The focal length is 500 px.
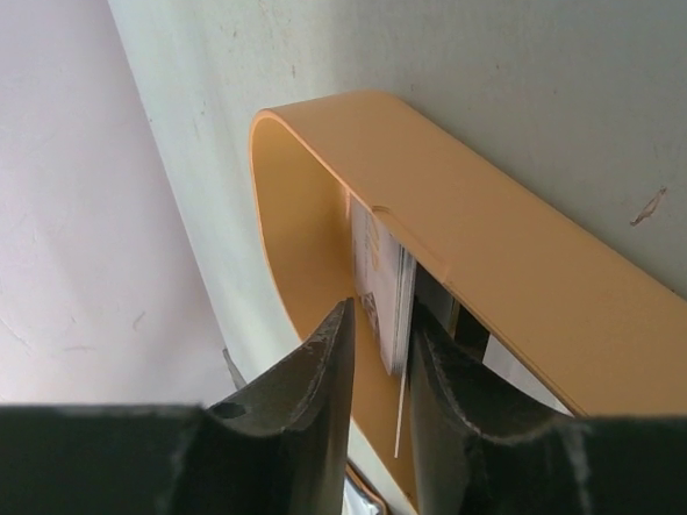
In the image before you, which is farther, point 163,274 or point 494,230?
point 163,274

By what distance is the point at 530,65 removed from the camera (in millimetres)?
112

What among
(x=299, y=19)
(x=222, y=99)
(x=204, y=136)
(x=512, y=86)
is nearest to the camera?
(x=512, y=86)

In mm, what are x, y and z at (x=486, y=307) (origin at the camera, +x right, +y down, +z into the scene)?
(26, 9, 90)

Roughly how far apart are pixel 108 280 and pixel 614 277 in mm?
856

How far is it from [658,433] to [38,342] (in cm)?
93.2

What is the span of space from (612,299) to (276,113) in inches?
4.02

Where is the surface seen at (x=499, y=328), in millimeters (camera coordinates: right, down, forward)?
(27, 12, 86)

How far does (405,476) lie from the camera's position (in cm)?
16.5

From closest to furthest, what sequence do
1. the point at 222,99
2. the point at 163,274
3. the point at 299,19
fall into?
the point at 299,19 < the point at 222,99 < the point at 163,274

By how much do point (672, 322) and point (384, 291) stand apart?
0.294 feet

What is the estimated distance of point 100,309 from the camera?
0.84m

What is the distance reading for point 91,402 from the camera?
881 millimetres

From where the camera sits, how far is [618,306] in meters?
0.09

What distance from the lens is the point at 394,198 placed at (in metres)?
0.11

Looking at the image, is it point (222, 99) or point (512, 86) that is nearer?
point (512, 86)

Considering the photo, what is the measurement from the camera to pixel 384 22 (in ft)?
0.52

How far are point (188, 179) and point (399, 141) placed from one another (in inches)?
20.59

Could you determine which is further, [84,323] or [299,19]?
[84,323]

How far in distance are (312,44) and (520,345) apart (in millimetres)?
167

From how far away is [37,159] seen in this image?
744 mm

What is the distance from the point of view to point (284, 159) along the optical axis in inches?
7.28

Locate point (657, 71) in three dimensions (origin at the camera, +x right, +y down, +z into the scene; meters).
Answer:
(0.058, -0.034, 0.087)
